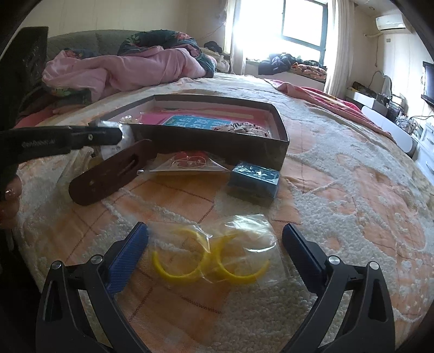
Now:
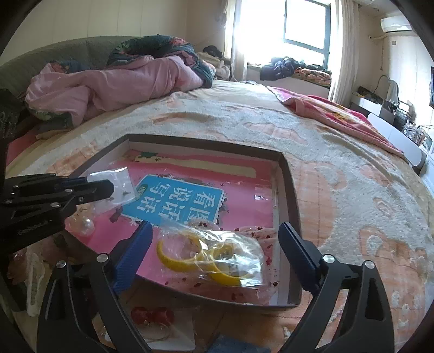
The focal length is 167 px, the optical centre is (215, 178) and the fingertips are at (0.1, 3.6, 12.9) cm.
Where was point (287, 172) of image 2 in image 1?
[277, 115]
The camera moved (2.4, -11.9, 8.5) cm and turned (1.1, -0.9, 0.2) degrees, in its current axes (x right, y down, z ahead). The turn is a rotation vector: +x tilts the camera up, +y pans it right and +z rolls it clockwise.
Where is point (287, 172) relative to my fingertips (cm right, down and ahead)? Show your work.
Same point in image 1: (277, 115)
Lens distortion: too large to triangulate
Estimated depth ≈ 21.3 cm
Right of the camera ≈ 9.9 cm
Down from the camera ≈ -0.9 cm
Offset = (right, down, depth) − fingertips = (9.9, -0.9, 21.3) − (0.1, 3.6, 12.9) = (9.8, -4.5, 8.4) cm
Is that point where the fingertips would close? no
